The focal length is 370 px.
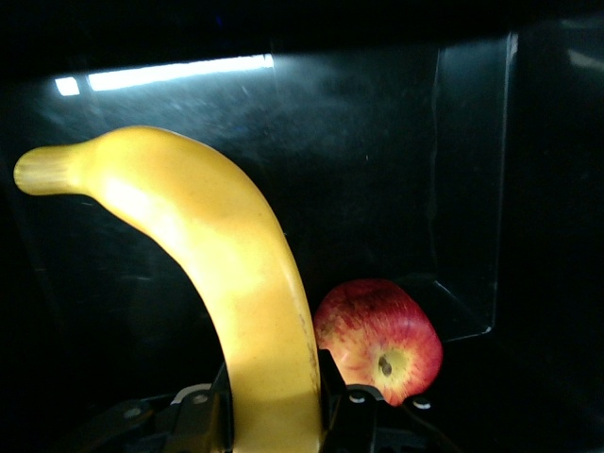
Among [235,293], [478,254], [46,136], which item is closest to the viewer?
[235,293]

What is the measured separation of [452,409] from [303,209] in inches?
6.24

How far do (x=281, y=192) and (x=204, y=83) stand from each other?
7.6 cm

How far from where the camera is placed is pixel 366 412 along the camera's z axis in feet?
0.36

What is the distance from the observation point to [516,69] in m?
0.23

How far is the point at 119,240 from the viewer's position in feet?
0.72

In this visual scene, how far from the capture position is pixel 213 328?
24.7 cm

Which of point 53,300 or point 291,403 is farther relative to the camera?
point 53,300

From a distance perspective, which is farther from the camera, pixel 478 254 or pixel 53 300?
pixel 478 254

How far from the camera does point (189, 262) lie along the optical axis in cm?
11.0

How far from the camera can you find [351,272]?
0.25m

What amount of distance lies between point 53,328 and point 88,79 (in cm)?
14.8

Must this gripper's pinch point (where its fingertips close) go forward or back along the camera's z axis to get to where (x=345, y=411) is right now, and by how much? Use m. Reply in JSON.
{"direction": "back", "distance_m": 0.056}

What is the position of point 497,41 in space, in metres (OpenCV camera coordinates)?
(0.118, -0.116, 0.221)

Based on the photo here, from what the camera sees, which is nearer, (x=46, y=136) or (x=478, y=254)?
(x=46, y=136)

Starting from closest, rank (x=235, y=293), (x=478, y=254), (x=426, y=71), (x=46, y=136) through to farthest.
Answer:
(x=235, y=293) < (x=46, y=136) < (x=426, y=71) < (x=478, y=254)

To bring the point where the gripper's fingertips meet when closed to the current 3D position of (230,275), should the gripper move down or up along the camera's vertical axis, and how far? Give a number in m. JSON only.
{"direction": "up", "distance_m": 0.049}

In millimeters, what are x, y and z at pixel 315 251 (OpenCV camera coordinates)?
(7, 14, 245)

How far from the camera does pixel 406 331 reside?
211mm

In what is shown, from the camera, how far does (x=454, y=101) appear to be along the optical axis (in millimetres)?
229

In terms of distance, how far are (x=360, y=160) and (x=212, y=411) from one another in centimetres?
17.0

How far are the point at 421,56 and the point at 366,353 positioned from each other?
177mm

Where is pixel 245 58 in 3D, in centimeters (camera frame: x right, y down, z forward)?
(-3.3, -9.5, 20.1)

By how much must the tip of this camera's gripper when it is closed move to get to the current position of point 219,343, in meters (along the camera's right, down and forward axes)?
(-0.049, 0.016, 0.087)

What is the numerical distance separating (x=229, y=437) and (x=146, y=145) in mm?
98

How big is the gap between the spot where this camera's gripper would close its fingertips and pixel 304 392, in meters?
0.05

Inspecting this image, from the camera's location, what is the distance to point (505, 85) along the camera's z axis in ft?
0.76
